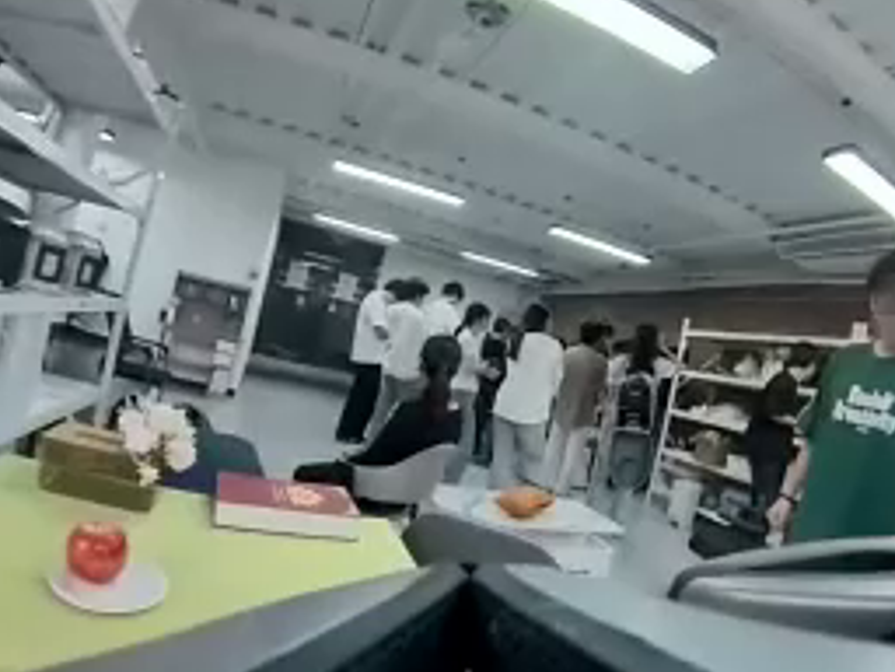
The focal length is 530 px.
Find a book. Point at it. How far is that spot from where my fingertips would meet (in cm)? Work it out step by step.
Where the fingertips would meet: at (487, 550), depth ~ 11.0 cm
Book: at (277, 509), depth ~ 89.9 cm
Ahead = object depth - fingertip depth = 89.9 - 11.0 = 78.9 cm
Right of the fingertips ~ -32.2 cm
Down from the fingertips ~ 31.4 cm
Distance = sqrt(ahead**2 + right**2 + down**2) = sqrt(78.9**2 + (-32.2)**2 + 31.4**2) = 90.8 cm
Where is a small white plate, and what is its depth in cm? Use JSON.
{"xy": [138, 589], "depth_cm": 57.8}
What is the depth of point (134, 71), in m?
1.608
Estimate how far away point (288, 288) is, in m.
5.811
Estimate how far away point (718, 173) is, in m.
3.737
